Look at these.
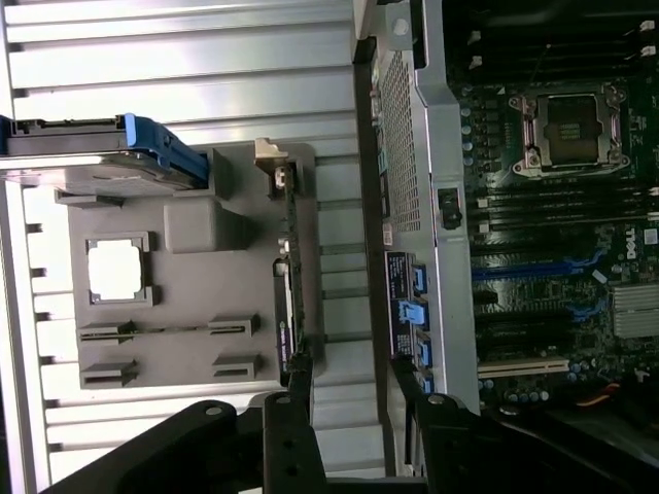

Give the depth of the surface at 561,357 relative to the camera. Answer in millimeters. Around 342 mm.
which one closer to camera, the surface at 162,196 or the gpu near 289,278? The gpu near 289,278, it seems.
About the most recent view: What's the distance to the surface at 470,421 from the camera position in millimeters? The depth is 99 mm.
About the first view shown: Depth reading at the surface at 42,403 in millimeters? The surface at 42,403 sits about 368 mm away.
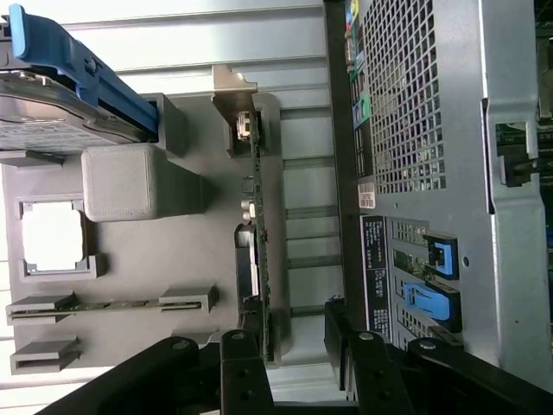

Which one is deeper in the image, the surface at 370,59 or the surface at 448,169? That's the surface at 370,59.
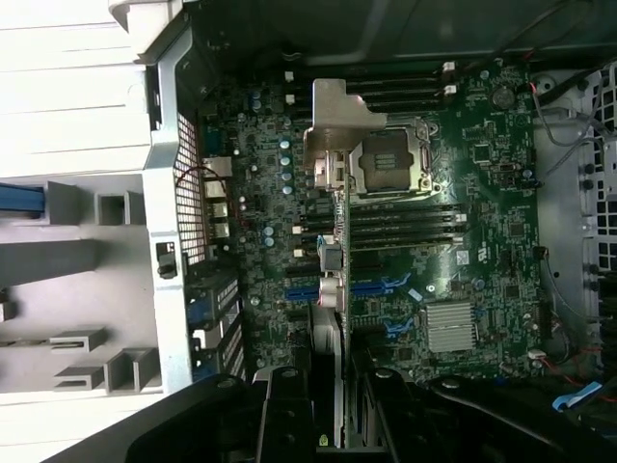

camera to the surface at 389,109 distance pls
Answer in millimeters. Roughly 349 mm from the viewpoint.
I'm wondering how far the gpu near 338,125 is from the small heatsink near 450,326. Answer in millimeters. Approximately 288 mm.
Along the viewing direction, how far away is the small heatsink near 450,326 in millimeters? About 353 mm from the camera.
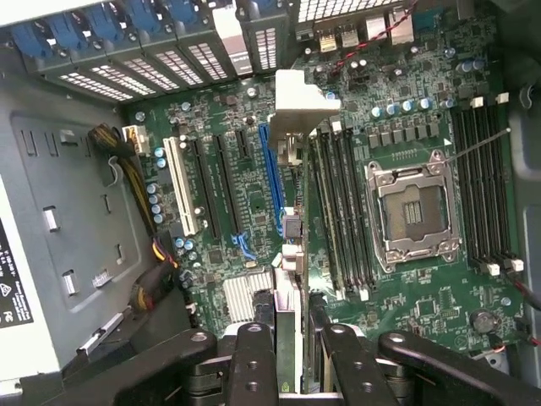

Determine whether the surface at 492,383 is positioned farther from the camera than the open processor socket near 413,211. no
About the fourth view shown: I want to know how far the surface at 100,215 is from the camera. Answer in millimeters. Somewhere near 234 mm.
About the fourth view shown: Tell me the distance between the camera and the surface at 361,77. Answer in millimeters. 273 mm or so.
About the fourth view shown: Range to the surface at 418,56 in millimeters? Roughly 278 mm from the viewpoint.
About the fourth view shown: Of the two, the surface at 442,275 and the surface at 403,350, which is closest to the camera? That would be the surface at 403,350.
